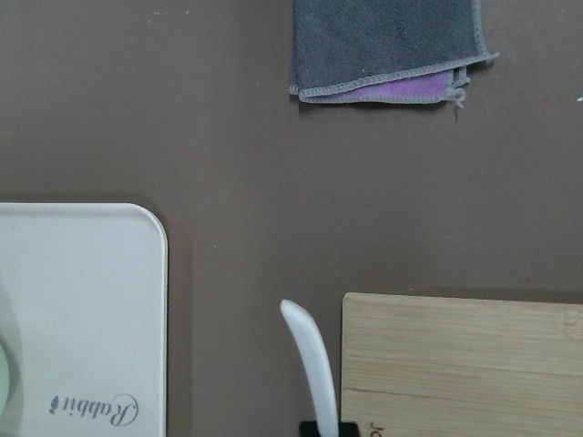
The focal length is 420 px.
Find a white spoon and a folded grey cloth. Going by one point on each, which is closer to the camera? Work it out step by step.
White spoon: at (310, 363), depth ≈ 18.6 cm
Folded grey cloth: at (382, 45), depth ≈ 29.4 cm
Comparison: 18.6 < 29.4
Closer: white spoon
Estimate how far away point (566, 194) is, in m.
0.275
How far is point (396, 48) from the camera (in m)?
0.291
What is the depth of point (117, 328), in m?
0.349
